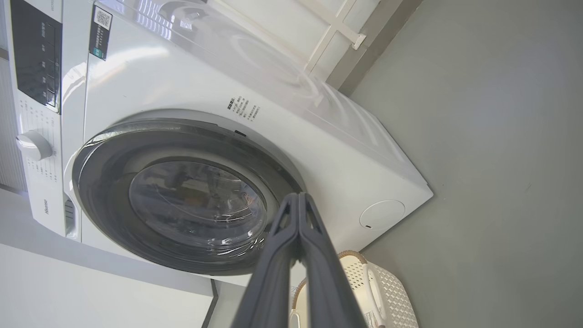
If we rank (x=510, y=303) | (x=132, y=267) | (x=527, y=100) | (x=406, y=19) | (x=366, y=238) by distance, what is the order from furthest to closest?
(x=132, y=267) → (x=406, y=19) → (x=366, y=238) → (x=527, y=100) → (x=510, y=303)

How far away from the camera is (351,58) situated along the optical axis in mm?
933

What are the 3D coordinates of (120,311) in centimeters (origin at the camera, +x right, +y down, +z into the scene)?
(-105.8, 91.2, 130.2)

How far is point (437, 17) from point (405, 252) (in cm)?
76.7

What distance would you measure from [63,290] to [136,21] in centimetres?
168.8

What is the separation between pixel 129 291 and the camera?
1.295 meters

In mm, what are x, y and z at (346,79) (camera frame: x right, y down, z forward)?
(226, -353, 930)

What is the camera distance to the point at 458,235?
39.8cm

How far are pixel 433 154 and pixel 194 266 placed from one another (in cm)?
64.9

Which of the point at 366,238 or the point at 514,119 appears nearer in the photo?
the point at 514,119

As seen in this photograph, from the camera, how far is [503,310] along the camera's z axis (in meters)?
0.299

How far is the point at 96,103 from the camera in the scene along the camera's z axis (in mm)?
331

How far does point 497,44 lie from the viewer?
0.478m

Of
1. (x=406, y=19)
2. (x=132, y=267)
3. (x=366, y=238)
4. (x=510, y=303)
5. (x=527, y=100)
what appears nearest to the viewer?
(x=510, y=303)

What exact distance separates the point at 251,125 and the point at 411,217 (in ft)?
1.331

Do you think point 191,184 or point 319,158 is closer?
point 319,158

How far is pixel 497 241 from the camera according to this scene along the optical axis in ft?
1.119

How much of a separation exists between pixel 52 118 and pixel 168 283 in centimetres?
138.1

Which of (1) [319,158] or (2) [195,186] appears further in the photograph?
(2) [195,186]

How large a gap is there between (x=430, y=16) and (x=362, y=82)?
31.4 centimetres

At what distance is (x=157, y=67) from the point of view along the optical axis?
0.987 feet

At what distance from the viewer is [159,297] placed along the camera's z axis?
53.44 inches

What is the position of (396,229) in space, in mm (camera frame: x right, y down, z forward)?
(244, 156, 518)
